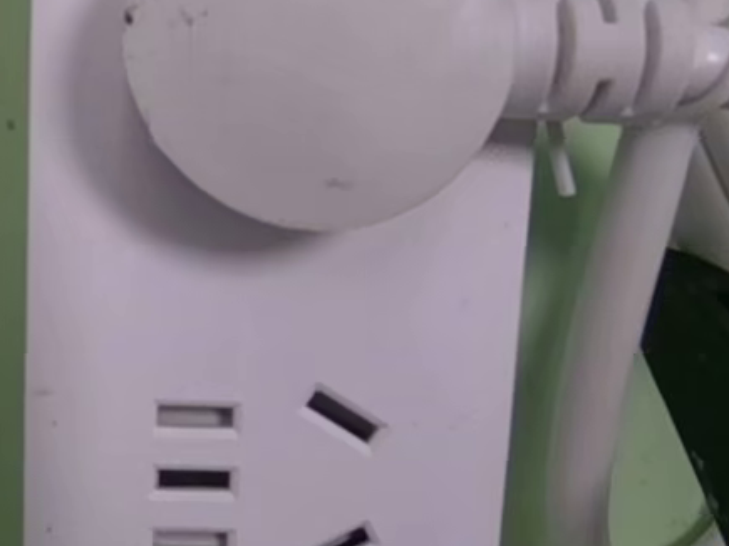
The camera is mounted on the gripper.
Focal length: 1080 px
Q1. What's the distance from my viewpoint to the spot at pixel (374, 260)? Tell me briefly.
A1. 101 mm from the camera.

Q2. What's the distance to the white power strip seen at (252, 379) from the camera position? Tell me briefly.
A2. Close to 101 mm.

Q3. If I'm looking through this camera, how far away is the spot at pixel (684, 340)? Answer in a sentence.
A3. That's 118 mm.

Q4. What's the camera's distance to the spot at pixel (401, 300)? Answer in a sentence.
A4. I'd estimate 102 mm.

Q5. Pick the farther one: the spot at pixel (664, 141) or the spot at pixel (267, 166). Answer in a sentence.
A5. It's the spot at pixel (664, 141).

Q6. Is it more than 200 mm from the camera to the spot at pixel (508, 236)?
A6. no

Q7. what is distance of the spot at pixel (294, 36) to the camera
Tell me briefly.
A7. Maybe 84 mm.

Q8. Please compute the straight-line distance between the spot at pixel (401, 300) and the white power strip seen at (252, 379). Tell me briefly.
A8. Roughly 15 mm in a straight line.

